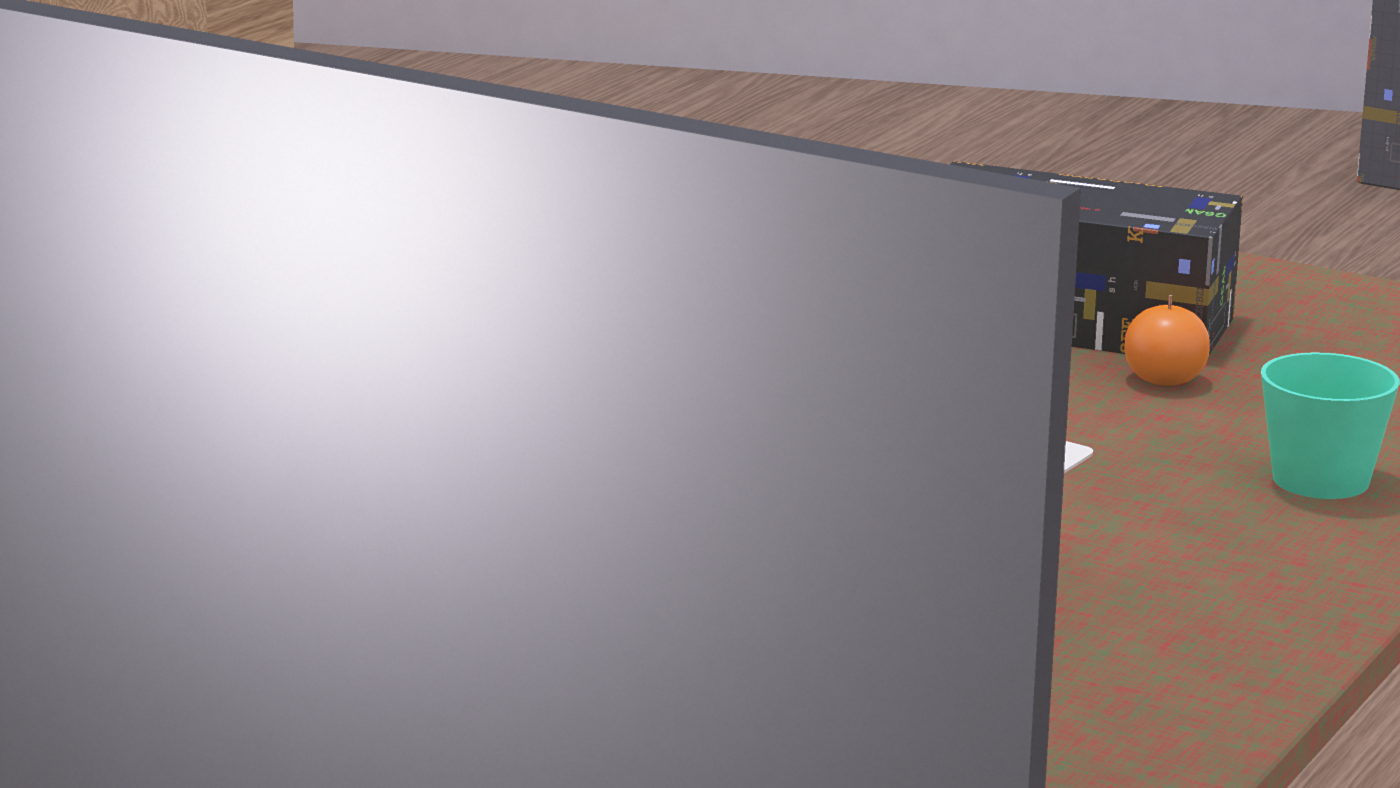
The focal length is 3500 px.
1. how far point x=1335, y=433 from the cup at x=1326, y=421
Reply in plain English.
About 0.01 m apart.
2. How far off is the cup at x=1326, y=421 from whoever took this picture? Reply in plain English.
2.31 m or so.
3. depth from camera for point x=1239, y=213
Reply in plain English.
2.63 m, roughly.
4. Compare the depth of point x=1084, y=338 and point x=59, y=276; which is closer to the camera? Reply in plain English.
That's point x=59, y=276.
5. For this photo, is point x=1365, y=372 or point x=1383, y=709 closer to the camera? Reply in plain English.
point x=1365, y=372
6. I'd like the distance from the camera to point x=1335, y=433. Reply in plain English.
Looks like 2.31 m.
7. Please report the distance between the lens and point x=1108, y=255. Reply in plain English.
2.57 m.
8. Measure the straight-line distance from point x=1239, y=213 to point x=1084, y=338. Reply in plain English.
Roughly 0.16 m.
